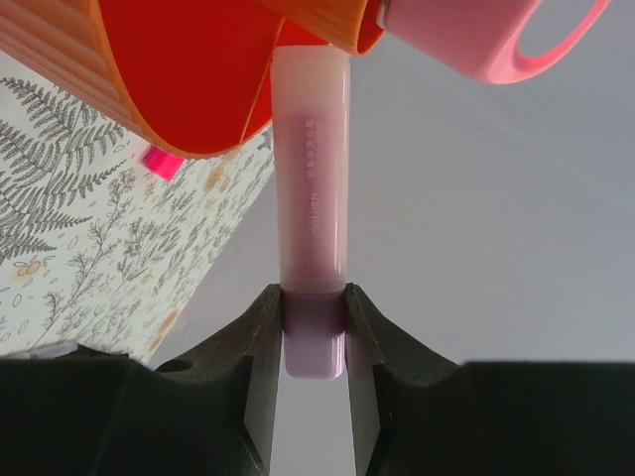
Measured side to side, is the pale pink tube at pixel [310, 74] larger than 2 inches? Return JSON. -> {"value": false}
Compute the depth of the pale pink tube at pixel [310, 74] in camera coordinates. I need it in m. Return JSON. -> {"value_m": 0.110}
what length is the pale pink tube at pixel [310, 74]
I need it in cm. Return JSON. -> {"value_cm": 10.8}
